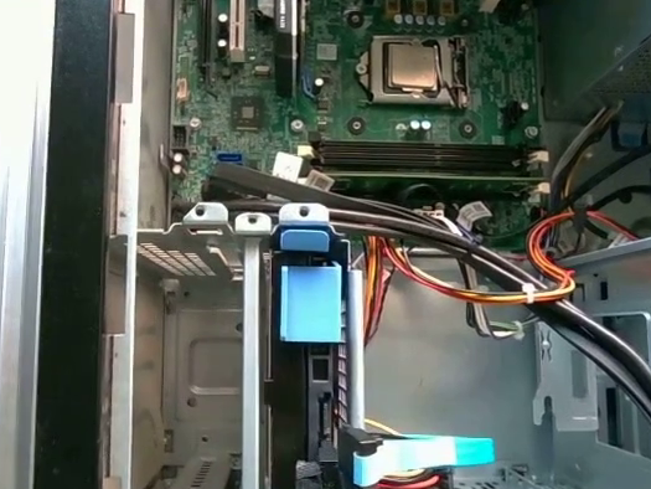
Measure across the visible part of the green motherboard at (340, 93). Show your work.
Physical size: about 24.3 cm
Endpoints: (174, 93), (537, 93)
Apparent size = 537 - 174 = 363 px
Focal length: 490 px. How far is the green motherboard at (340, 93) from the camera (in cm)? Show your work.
Distance from the camera = focal length * physical size / apparent size = 490 * 24.3 / 363 = 32.8 cm
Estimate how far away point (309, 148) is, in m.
0.298
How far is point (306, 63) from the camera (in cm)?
32.2
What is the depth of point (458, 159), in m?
0.314
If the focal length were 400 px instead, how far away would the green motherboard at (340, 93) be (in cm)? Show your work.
Distance from the camera = focal length * physical size / apparent size = 400 * 24.3 / 363 = 26.8 cm
